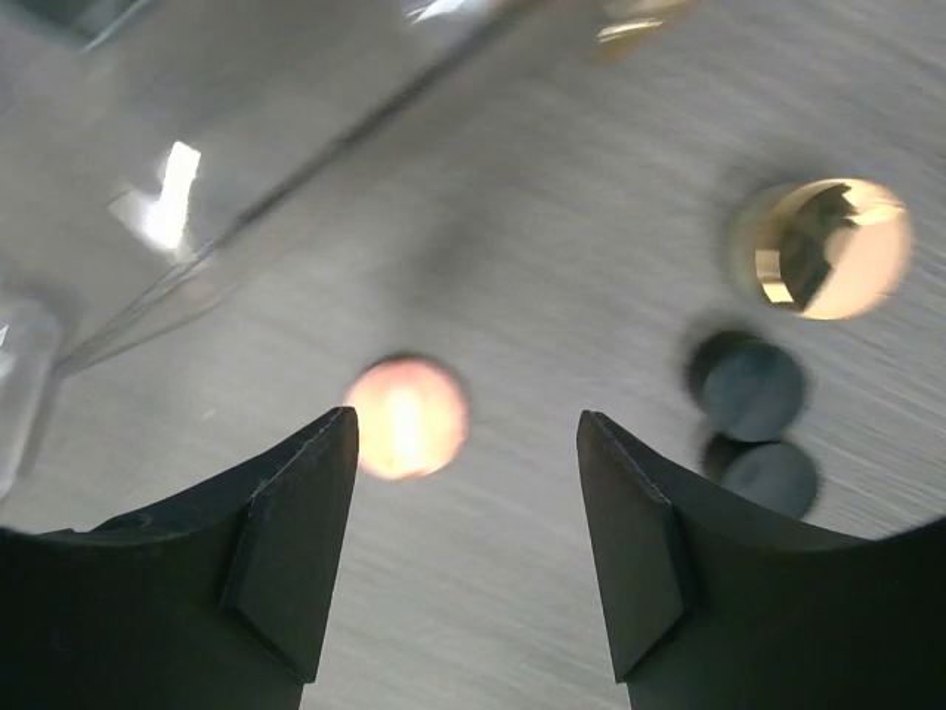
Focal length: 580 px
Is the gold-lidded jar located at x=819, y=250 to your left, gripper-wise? no
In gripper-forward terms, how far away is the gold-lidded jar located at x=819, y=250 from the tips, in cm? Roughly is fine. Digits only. 9
